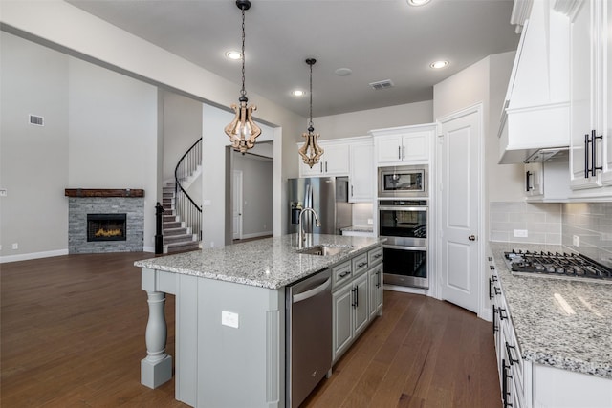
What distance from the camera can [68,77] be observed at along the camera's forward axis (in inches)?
292

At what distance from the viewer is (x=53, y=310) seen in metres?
3.75

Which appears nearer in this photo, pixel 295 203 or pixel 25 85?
pixel 295 203

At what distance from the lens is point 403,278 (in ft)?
14.6

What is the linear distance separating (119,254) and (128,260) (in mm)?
975

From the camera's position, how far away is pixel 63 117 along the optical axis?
7.30 m

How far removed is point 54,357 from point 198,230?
6.34 m

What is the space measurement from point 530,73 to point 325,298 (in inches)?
74.8

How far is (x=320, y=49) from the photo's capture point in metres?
3.39

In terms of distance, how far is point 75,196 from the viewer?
7.44 meters

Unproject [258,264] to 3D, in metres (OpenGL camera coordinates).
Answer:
(-0.33, -0.42, -2.13)

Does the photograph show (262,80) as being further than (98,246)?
No

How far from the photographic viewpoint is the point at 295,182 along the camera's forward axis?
17.5 feet

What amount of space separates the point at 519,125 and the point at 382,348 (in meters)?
2.15

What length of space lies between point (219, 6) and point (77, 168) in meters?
6.98

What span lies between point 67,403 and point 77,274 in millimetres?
4219

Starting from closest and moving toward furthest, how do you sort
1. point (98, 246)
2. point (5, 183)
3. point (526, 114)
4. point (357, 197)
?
point (526, 114), point (357, 197), point (5, 183), point (98, 246)

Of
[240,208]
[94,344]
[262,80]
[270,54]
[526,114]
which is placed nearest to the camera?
[526,114]

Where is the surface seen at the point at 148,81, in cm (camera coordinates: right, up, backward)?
(-170, 132, -330)

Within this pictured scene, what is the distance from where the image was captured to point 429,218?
4281 mm

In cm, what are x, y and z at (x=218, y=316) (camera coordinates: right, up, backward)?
(-54, -69, -187)

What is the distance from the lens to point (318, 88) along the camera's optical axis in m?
4.54
